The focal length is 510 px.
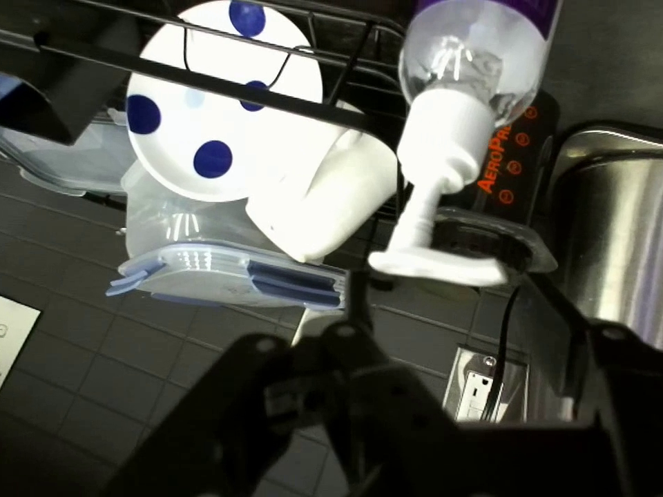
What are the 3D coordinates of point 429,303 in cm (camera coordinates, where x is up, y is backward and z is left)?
(-5.9, -53.5, -10.4)

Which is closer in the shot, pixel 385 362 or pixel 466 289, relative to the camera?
pixel 385 362

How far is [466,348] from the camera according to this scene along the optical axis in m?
0.51

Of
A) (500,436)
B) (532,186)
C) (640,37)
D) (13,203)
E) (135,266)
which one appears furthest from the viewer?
(13,203)

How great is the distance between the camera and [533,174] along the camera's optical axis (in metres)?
0.34

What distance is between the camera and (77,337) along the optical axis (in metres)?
0.62

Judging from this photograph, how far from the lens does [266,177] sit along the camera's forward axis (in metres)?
0.35

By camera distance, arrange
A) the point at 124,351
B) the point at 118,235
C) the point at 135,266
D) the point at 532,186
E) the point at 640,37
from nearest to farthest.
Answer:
the point at 640,37 → the point at 532,186 → the point at 135,266 → the point at 124,351 → the point at 118,235

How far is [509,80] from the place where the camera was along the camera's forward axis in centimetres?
16.0

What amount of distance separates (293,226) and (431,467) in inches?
11.48

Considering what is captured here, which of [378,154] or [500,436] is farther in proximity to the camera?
[378,154]

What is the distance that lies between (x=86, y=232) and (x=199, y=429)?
0.65 meters

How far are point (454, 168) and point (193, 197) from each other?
0.24 meters

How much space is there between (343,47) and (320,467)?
383 mm

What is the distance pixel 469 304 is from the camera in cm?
52.2

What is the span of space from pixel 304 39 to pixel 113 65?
12.0 cm

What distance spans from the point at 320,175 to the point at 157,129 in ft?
0.42

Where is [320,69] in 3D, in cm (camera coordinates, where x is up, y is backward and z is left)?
(12.0, -34.0, 0.7)

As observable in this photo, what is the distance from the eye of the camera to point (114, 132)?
43.6cm

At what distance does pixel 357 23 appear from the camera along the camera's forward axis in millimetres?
306

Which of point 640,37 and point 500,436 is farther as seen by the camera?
point 640,37

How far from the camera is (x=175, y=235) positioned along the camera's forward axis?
39.7cm

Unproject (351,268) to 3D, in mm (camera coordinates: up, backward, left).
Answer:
(-23, -567, -23)
